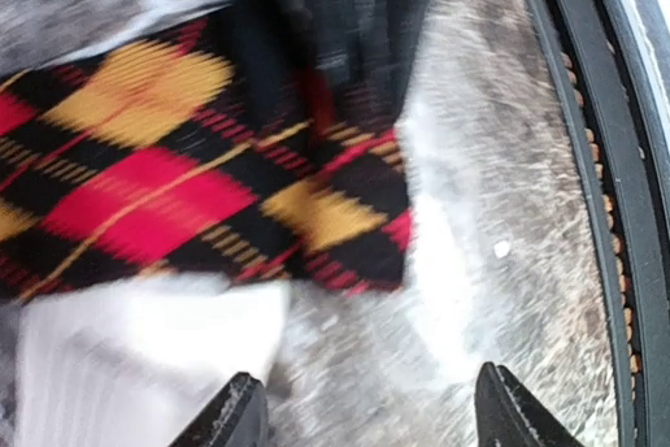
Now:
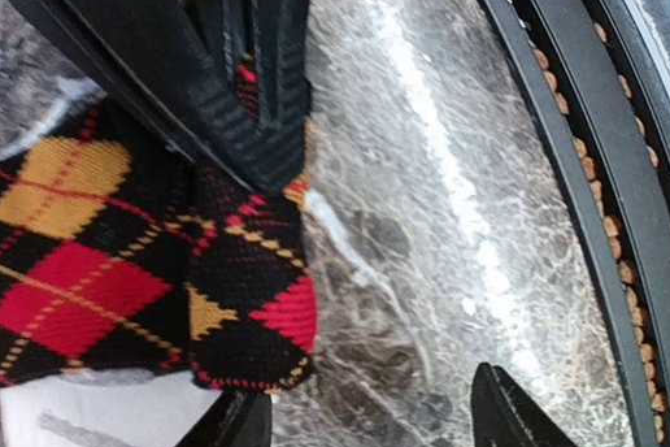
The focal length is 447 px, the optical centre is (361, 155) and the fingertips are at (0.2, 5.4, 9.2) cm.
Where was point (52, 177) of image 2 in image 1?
[136, 82]
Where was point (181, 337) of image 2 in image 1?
[276, 247]
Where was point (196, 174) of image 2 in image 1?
[323, 89]
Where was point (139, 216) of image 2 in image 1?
[235, 128]
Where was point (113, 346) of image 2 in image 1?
[187, 256]
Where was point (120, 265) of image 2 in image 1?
[207, 175]
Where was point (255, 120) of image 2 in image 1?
[387, 56]
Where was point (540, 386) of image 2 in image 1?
[549, 330]
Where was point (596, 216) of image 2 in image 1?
[599, 191]
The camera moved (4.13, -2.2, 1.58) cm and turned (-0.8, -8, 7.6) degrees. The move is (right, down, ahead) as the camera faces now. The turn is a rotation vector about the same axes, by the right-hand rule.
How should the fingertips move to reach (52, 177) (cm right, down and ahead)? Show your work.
In image 1: (136, 82)
Lens distortion: too large to triangulate
Depth by eye ≈ 11.0 cm
Right of the camera ≈ -9.1 cm
Down from the camera ≈ 0.7 cm
From the fingertips = (right, down, depth) - fingertips = (-9.1, 0.7, 11.0) - (0.2, 5.4, 9.2) = (-9.3, -4.7, 1.8) cm
Between the fingers? no
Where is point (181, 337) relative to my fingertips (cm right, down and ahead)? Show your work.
In image 1: (276, 247)
Lens distortion: too large to triangulate
Depth by eye ≈ 10.5 cm
Right of the camera ≈ -4.8 cm
Down from the camera ≈ 4.8 cm
From the fingertips = (right, down, depth) - fingertips = (-4.8, 4.8, 10.5) - (0.2, 5.4, 9.2) = (-5.0, -0.6, 1.3) cm
Between the fingers? no
